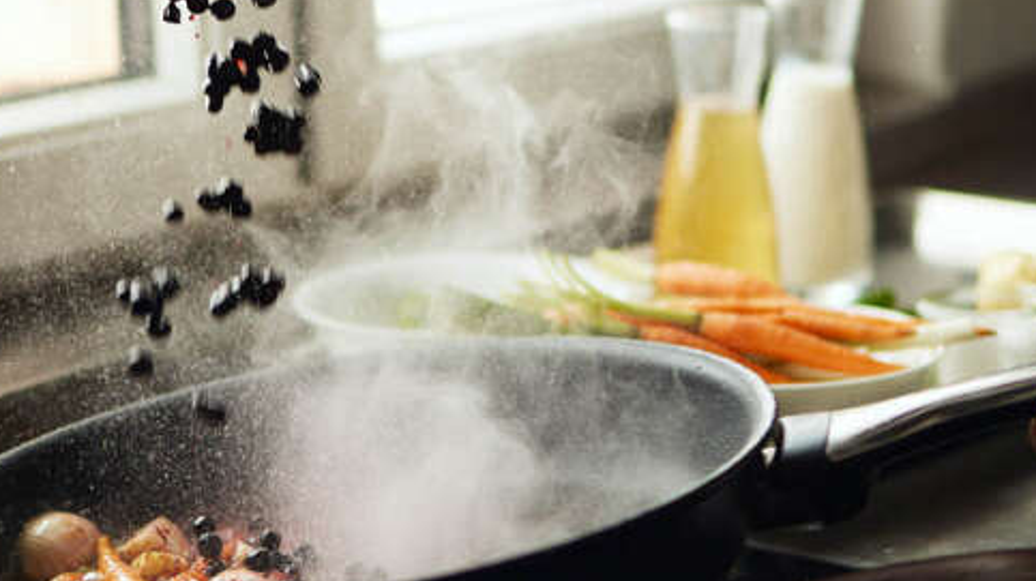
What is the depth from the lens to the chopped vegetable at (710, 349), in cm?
143.1
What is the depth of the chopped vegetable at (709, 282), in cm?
155.8
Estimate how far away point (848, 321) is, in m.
1.48
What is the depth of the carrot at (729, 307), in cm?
150.5
